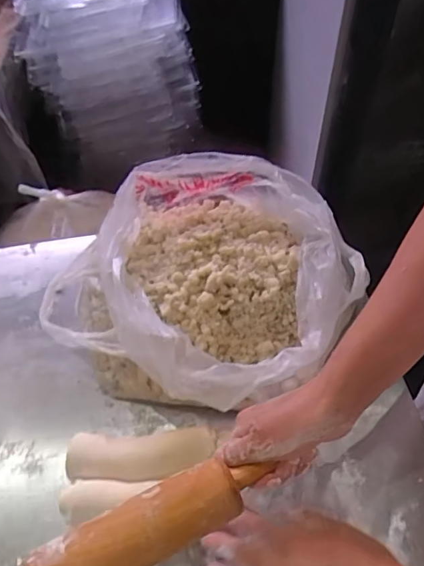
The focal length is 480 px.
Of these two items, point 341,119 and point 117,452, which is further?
point 341,119

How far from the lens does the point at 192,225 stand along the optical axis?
0.616m

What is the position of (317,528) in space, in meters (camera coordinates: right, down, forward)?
(0.095, 0.219, 0.415)

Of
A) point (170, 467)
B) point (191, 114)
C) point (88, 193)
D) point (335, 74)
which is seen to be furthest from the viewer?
point (191, 114)

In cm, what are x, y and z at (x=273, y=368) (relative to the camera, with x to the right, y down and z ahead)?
(6.1, 8.4, 46.7)

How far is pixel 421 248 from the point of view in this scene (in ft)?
1.223

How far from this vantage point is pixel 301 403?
0.396m

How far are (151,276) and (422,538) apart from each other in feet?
1.324

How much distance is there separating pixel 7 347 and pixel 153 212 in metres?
0.261

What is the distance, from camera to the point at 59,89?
916mm

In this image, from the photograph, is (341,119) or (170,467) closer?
(170,467)

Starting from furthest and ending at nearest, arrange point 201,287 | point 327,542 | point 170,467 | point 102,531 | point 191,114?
point 191,114 > point 201,287 > point 170,467 > point 327,542 > point 102,531

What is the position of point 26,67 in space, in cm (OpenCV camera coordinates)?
(-34.1, -39.7, 93.1)

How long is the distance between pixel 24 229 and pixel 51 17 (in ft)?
1.214

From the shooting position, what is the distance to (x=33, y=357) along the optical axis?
608mm

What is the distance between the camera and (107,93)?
94.6cm

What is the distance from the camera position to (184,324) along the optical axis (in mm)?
537

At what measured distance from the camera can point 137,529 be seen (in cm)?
36.1

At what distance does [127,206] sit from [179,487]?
1.116ft

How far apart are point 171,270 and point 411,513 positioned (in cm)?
36.9

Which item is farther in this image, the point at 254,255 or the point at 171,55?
the point at 171,55

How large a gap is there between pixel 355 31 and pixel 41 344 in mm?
554

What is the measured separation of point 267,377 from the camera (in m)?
0.463
